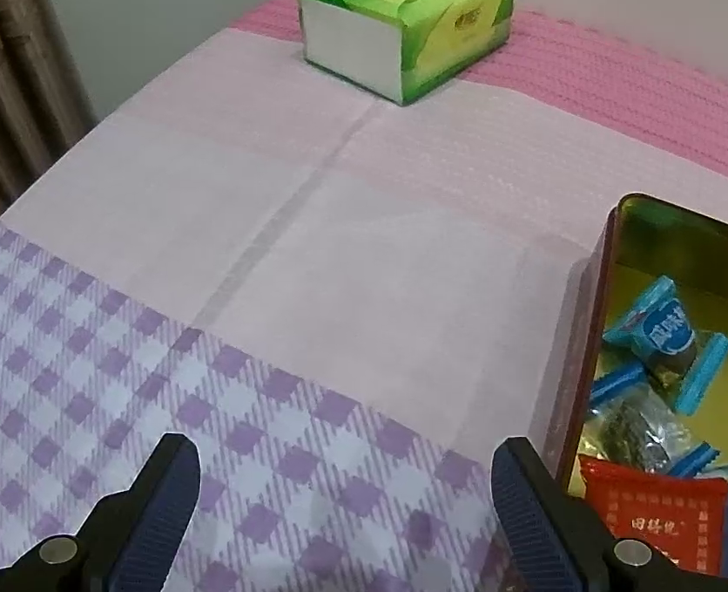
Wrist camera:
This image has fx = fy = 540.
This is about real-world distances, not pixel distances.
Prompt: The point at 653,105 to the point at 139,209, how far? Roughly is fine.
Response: roughly 36 cm

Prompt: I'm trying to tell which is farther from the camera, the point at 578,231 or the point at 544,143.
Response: the point at 544,143

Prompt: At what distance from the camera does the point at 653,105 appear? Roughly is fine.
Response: roughly 34 cm

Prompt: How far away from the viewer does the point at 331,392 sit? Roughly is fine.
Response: roughly 21 cm

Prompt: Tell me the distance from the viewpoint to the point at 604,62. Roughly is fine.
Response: roughly 37 cm

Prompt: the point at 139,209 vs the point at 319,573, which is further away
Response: the point at 139,209

